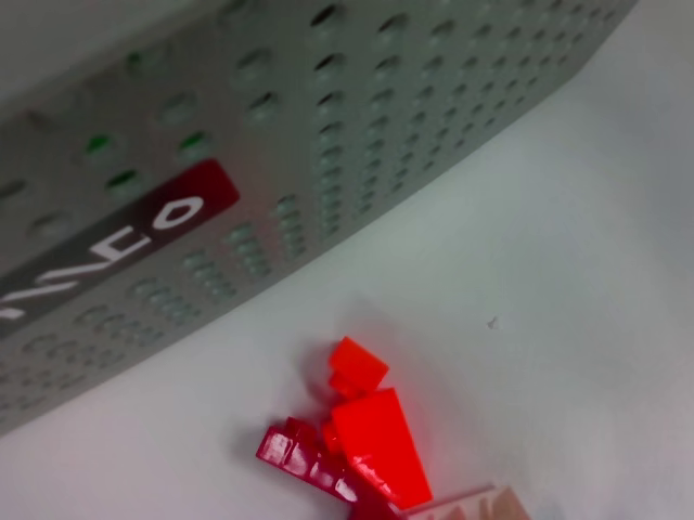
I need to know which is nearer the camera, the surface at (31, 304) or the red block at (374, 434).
The surface at (31, 304)
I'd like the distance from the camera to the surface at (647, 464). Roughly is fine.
0.20 meters
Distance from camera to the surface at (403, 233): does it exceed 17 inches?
No
